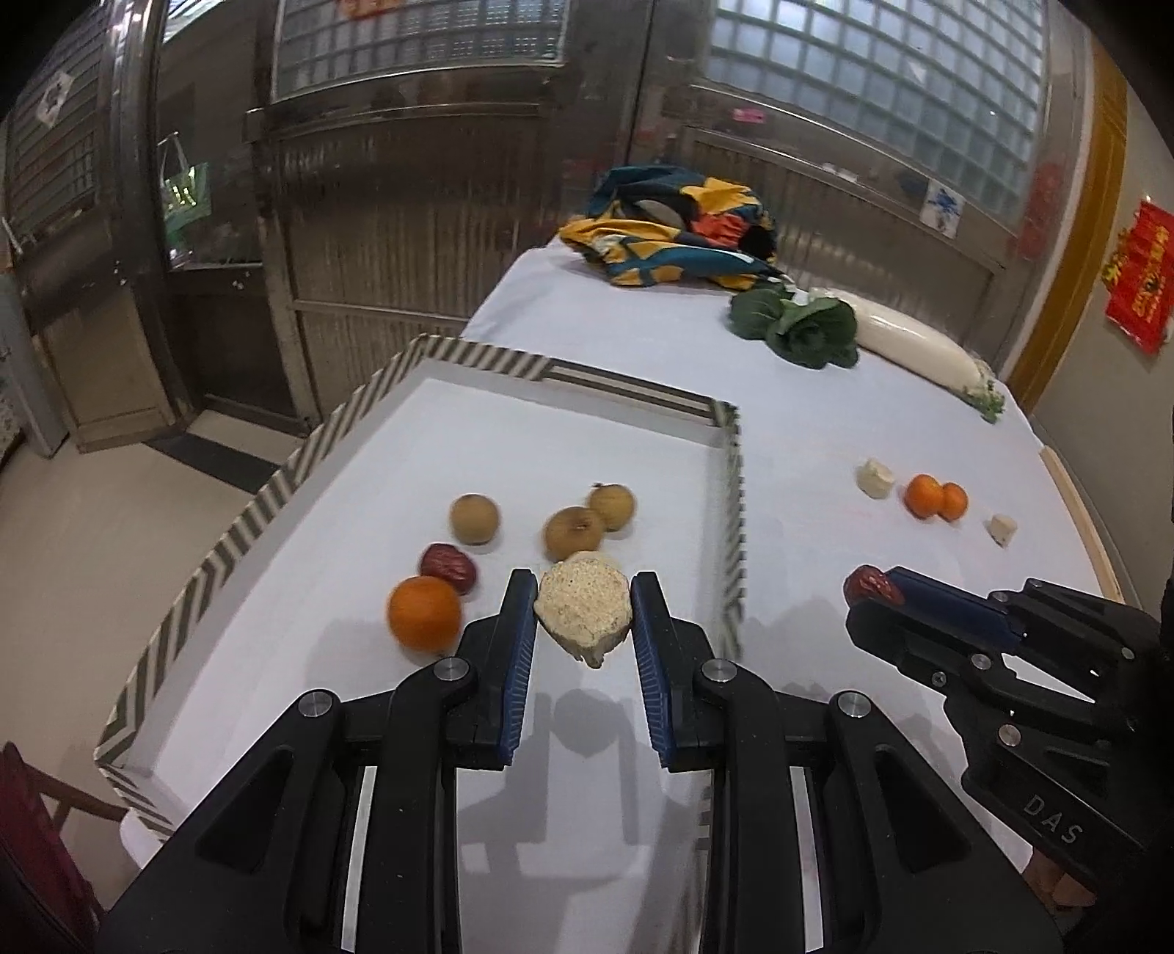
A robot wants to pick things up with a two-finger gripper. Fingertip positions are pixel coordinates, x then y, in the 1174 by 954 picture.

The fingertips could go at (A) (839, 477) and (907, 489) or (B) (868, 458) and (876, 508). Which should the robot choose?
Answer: B

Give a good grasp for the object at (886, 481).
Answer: [[850, 462], [898, 502]]

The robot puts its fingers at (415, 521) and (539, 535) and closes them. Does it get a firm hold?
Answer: Yes

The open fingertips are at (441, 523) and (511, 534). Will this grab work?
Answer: Yes

